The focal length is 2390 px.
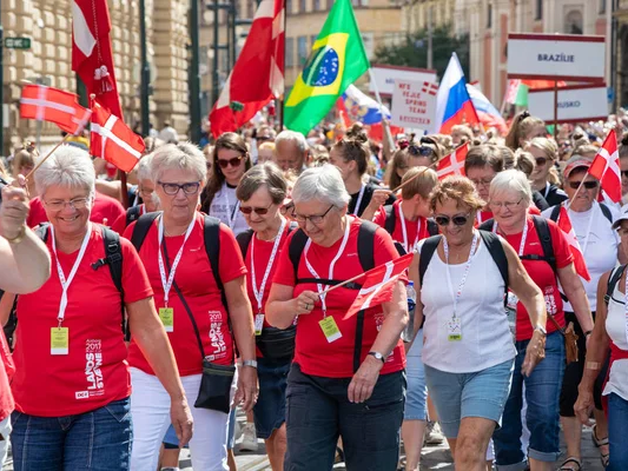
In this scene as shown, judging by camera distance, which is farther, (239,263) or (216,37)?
(216,37)

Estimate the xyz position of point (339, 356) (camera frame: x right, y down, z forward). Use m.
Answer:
(0.11, 0.51, 10.17)

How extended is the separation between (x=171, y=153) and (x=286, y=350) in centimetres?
248

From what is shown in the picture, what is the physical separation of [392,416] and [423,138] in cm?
950

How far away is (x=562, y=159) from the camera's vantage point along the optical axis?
31341mm

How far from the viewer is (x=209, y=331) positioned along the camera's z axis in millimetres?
10566

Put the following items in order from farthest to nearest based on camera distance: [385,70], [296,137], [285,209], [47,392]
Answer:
[385,70] > [296,137] > [285,209] > [47,392]

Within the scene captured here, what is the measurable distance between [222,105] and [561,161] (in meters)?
6.84

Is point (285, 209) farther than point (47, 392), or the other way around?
point (285, 209)

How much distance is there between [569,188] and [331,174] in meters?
5.97

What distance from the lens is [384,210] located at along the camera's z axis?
1491cm

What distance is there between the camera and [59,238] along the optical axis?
29.8 ft

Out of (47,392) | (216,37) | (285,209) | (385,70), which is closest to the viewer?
(47,392)

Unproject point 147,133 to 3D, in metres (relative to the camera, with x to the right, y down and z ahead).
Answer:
(-3.30, -2.03, 47.53)

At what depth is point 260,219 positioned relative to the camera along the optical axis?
12.5 meters

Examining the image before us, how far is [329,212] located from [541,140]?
7.82 metres

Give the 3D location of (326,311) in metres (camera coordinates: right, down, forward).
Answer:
(0.06, 0.32, 10.21)

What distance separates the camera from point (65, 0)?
6237 cm

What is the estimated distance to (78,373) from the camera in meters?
8.90

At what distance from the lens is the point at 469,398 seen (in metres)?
11.4

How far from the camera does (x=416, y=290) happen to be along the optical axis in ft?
39.2

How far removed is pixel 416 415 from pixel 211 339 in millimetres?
3755

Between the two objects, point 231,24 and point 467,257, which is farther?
point 231,24
